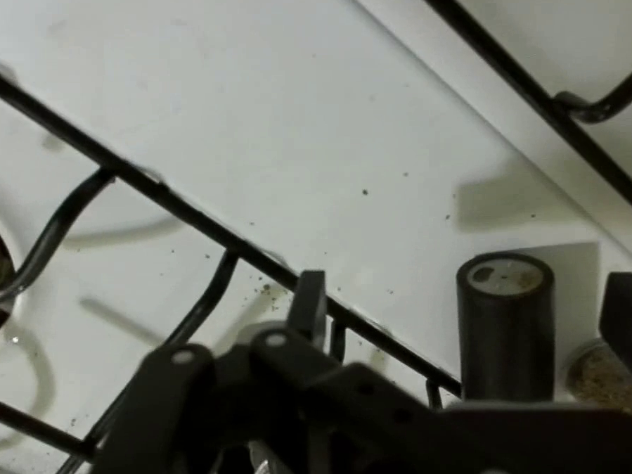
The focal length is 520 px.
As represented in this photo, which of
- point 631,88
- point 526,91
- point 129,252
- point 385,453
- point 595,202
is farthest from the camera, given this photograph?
point 129,252

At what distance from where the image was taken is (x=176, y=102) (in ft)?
0.647

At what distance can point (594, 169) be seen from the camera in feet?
0.653

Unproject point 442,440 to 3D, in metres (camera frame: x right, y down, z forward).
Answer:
(0.019, 0.030, 0.075)

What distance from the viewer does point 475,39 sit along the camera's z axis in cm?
17.0

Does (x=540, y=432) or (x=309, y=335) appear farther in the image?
(x=309, y=335)

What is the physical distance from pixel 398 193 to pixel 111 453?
0.150 m

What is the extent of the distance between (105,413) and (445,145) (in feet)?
0.741

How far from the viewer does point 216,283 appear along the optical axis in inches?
9.70

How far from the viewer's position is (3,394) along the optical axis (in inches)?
11.31

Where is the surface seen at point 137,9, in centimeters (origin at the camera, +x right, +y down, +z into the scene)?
(-6.1, -7.8, 18.4)

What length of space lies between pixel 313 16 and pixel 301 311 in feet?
0.356

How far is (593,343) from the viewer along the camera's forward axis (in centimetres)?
23.7

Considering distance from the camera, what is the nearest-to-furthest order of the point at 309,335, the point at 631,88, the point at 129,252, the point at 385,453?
the point at 385,453 → the point at 309,335 → the point at 631,88 → the point at 129,252

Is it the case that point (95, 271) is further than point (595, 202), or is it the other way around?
point (95, 271)

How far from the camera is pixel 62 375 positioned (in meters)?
0.282

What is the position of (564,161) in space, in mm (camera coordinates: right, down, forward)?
(99, -30, 198)

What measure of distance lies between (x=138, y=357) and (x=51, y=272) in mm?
60

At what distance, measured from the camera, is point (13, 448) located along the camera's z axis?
304mm

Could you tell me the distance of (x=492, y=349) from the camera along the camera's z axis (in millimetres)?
206

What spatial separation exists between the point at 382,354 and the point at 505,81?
137 mm

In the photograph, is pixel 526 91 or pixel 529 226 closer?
pixel 526 91

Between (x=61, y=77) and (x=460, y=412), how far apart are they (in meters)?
0.181
